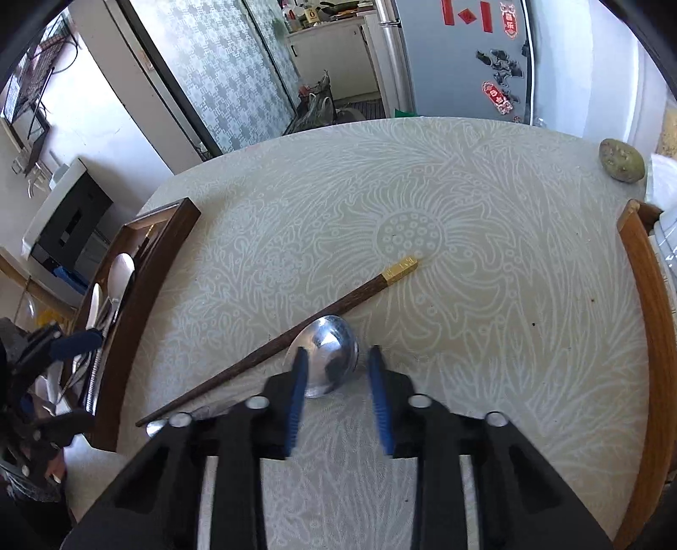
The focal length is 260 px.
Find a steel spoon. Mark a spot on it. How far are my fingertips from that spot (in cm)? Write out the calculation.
Where the fingertips would meet: pixel (339, 357), depth ≈ 12.9 cm
Steel spoon: pixel (328, 353), depth ≈ 11.5 cm
Forward = object depth - fingertip depth = 11.5 - 12.9 = -1.4 cm
Right of the fingertips ≈ -0.5 cm
Down from the fingertips ≈ -0.5 cm
Distance = √(forward² + right² + down²) = √((-1.4)² + (-0.5)² + (-0.5)²) = 1.6 cm
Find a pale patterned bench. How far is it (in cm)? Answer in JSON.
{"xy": [487, 237], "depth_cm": 14.8}
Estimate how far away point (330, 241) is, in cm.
18.3
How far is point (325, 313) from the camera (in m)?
0.152
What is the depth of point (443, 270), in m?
0.146
